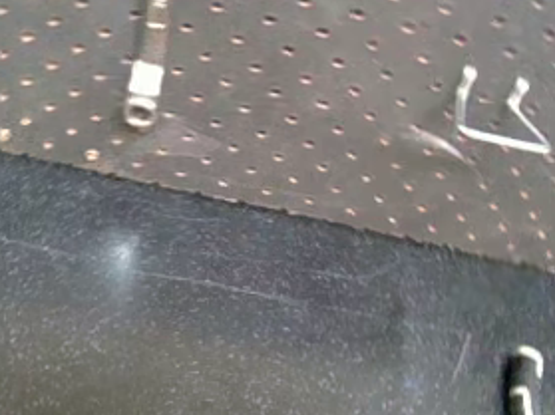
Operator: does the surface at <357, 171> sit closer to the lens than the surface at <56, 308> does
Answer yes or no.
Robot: No.
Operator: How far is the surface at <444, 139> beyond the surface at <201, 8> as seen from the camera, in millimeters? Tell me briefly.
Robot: Roughly 51 millimeters farther from the camera.
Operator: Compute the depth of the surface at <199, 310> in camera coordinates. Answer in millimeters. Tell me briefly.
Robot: About 348 millimeters from the camera.
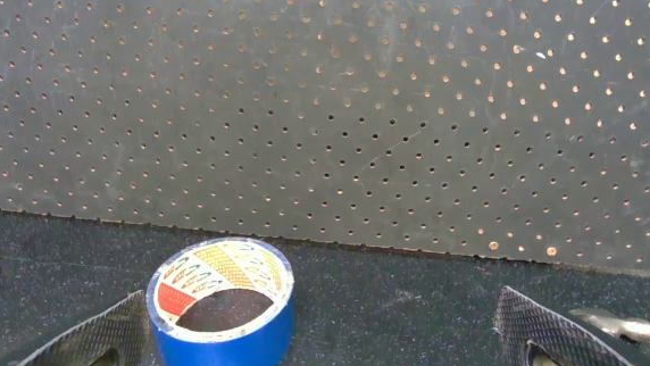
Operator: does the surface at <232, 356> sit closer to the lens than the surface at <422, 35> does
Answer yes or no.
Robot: Yes.
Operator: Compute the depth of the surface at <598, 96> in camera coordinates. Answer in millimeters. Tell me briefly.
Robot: About 291 millimeters from the camera.
